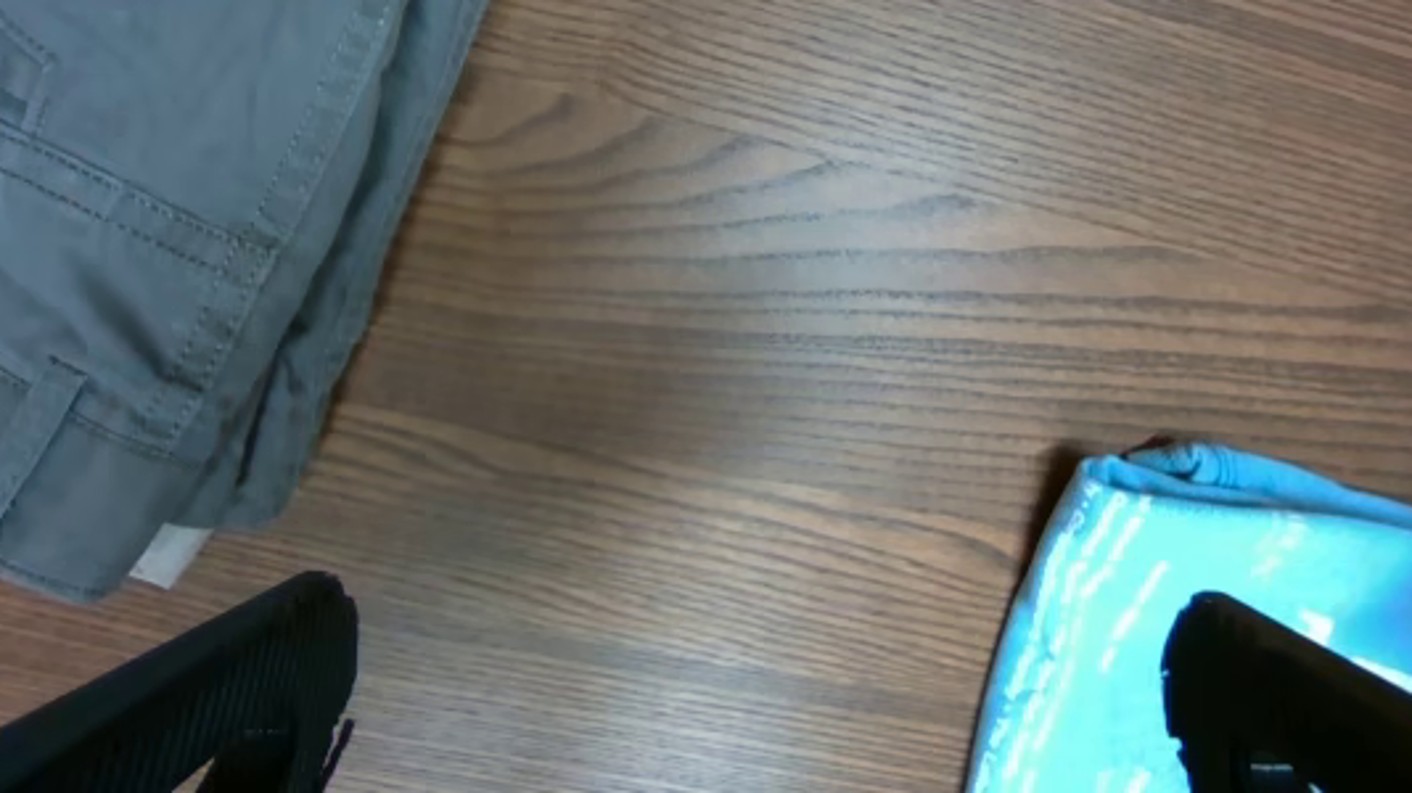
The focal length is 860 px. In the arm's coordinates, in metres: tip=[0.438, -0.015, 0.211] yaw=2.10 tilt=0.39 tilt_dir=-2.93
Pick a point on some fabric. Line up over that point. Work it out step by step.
Fabric: at (202, 3)
Where the gripper would land: (688, 361)
Error right in the image ≈ -0.115 m
Error up in the image ≈ 0.097 m
Image right, in the arm's axes = (cos(yaw), sin(yaw)) = (cos(2.10), sin(2.10)) = (-0.505, 0.863)
Image up, in the arm's axes = (-sin(yaw), cos(yaw)) = (-0.863, -0.505)
Move = error right × image right + error up × image up = -0.115 × (-0.505, 0.863) + 0.097 × (-0.863, -0.505) = (-0.026, -0.148) m
Target = tip + move = (0.438, -0.015) + (-0.026, -0.148) = (0.412, -0.163) m
Length of the move = √((-0.026)² + (-0.148)²) = 0.150 m
Already lined up (within 0.02 m)? 0.150 ≥ 0.02, so no
